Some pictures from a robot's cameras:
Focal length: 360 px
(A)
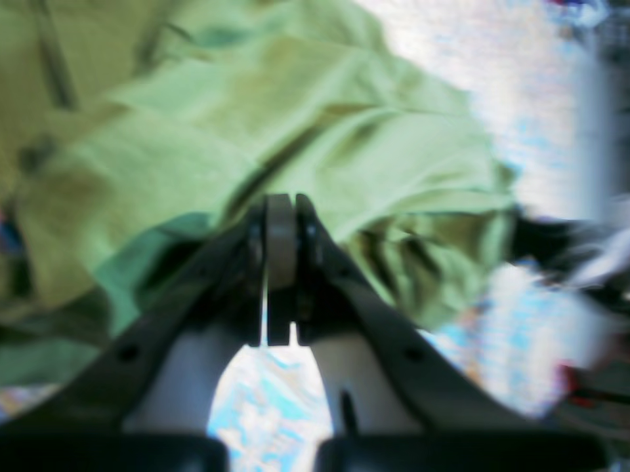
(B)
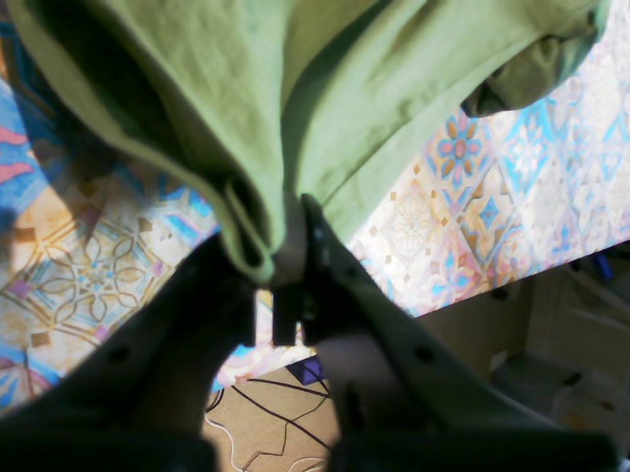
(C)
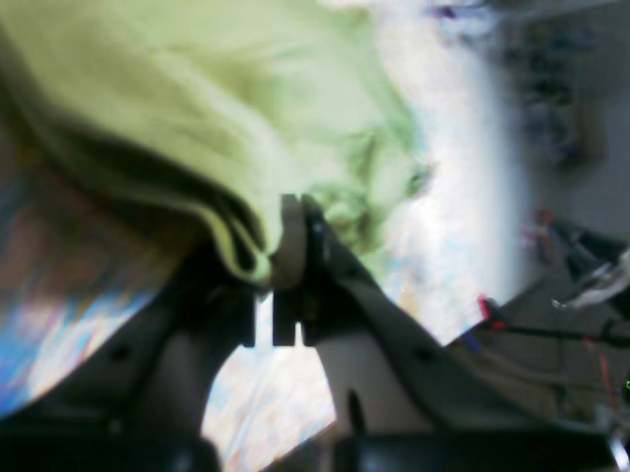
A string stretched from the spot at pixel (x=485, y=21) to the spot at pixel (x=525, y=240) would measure 24.9 in.
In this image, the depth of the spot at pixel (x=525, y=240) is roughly 44.7 in.
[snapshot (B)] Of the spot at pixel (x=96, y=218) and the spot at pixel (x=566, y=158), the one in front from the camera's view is the spot at pixel (x=96, y=218).
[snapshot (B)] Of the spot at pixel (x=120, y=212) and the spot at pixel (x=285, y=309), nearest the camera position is the spot at pixel (x=285, y=309).
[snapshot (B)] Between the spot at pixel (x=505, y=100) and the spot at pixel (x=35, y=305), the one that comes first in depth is the spot at pixel (x=35, y=305).
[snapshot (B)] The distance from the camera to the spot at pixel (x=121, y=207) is 6.9 in.
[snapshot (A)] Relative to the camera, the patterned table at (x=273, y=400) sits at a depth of 9.5 in.
